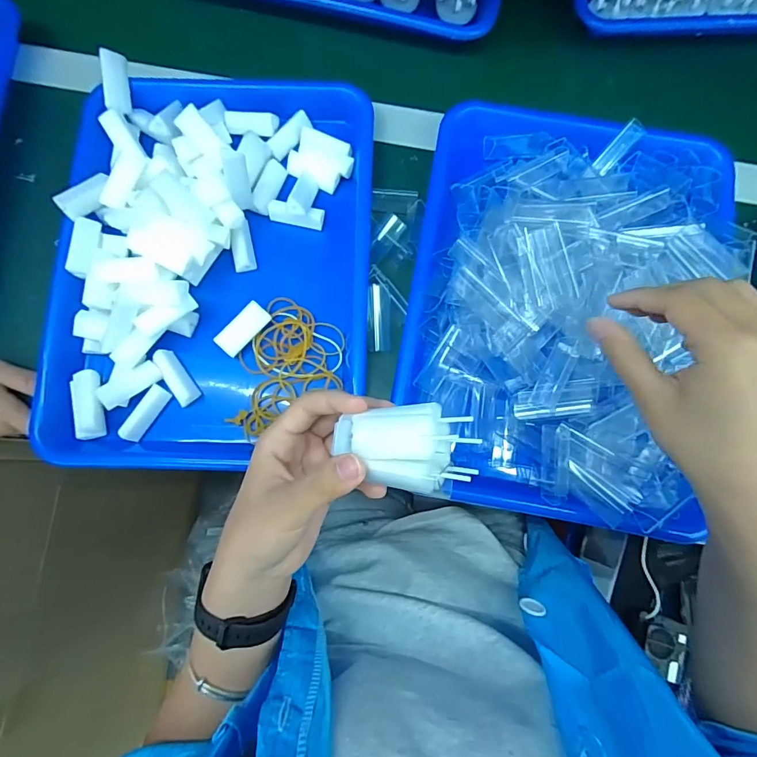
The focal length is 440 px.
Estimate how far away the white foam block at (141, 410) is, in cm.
34.3
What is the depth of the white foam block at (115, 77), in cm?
36.9
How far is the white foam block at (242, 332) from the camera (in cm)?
35.3
